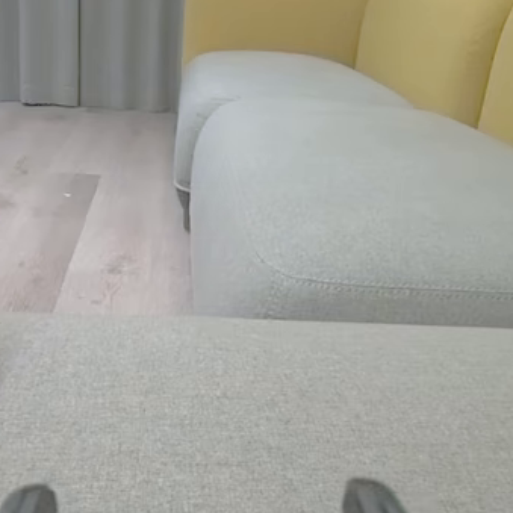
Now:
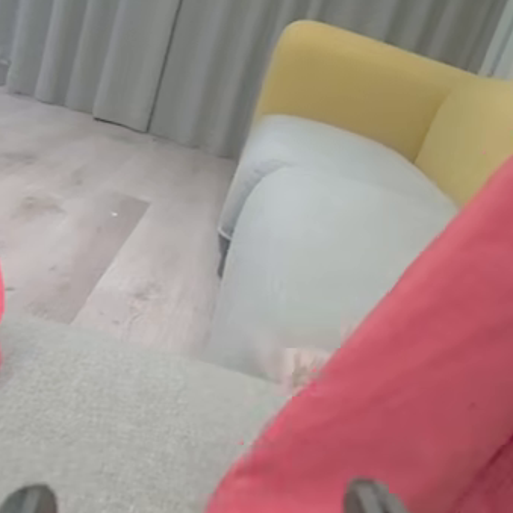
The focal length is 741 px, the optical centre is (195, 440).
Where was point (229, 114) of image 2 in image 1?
[156, 66]
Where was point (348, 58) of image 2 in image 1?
out of view
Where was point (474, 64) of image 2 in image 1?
out of view
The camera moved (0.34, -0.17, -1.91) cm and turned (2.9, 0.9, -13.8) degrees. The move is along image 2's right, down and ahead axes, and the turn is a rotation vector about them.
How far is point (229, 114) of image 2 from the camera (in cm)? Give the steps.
In image 1: (156, 66)
Lens distortion: small
Corrected for the turn = (156, 66) rotated by (-2.9, -0.9, 13.8) degrees = (229, 112)
Disparity in y = 112 − 114 = -2 px, too small to triangulate
Estimated depth ≈ 368.7 cm
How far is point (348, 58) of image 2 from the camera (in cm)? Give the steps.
In image 1: out of view, so can't triangulate
Estimated depth ≈ 274.4 cm
